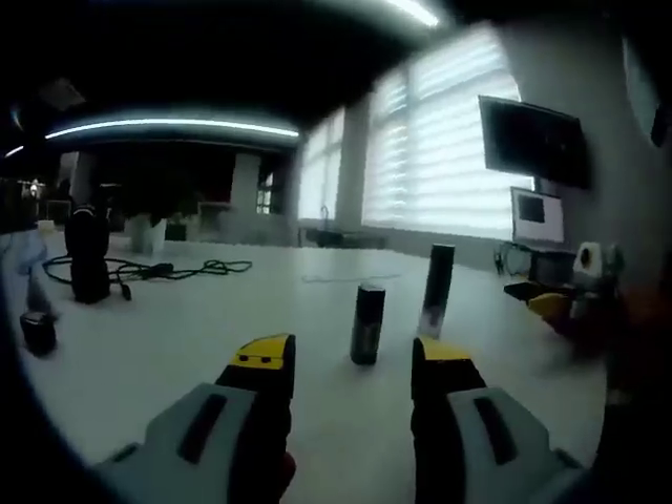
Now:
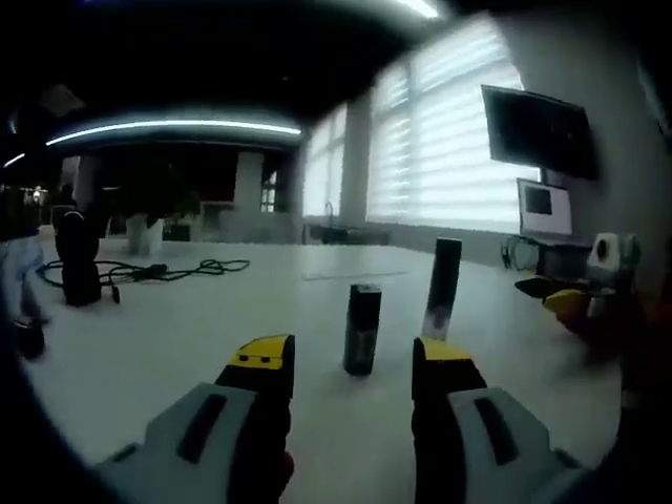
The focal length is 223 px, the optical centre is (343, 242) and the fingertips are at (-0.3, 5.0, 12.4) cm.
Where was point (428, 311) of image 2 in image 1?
[425, 310]
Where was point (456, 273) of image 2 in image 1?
[449, 277]
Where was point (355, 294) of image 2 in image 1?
[362, 292]
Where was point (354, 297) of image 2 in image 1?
[361, 295]
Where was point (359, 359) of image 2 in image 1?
[365, 351]
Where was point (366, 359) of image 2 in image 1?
[371, 352]
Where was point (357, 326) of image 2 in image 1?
[363, 320]
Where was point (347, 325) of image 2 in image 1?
[354, 320]
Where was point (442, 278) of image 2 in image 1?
[437, 281]
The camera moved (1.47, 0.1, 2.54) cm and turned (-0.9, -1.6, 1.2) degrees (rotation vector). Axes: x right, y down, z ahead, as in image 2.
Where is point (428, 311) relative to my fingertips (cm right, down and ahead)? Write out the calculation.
In image 1: (425, 310)
Lens distortion: small
With the camera's turn undone = (425, 310) rotated by (0.9, 1.6, -1.2) degrees = (433, 305)
Shift in y = 305 − 311 = -6 px, too small to triangulate
Depth ≈ 23.4 cm
Right of the camera ≈ 9.8 cm
Down from the camera ≈ 7.8 cm
Offset = (right, down, depth) − fingertips = (9.8, 7.8, 23.4) − (-0.3, 5.0, 12.4) = (10.1, 2.8, 11.0) cm
Between the fingers? no
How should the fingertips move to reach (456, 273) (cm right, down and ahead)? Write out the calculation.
In image 1: (449, 277)
Lens distortion: small
With the camera's turn undone = (449, 277) rotated by (0.9, 1.6, -1.2) degrees = (457, 272)
Shift in x = 457 − 456 = 1 px, too small to triangulate
Depth ≈ 22.1 cm
Right of the camera ≈ 12.3 cm
Down from the camera ≈ 3.4 cm
Offset = (right, down, depth) − fingertips = (12.3, 3.4, 22.1) − (-0.3, 5.0, 12.4) = (12.6, -1.6, 9.7) cm
Between the fingers? no
